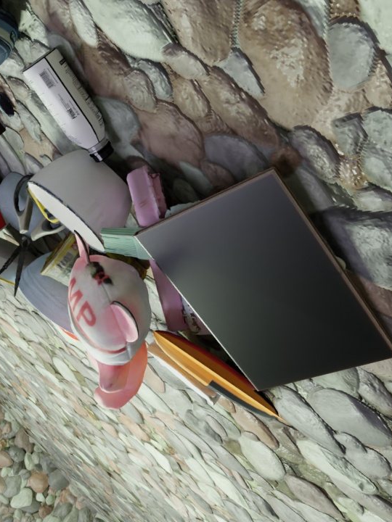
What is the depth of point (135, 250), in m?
0.587
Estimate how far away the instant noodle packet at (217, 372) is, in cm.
78.7
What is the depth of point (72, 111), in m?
0.637
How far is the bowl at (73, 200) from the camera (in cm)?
72.0
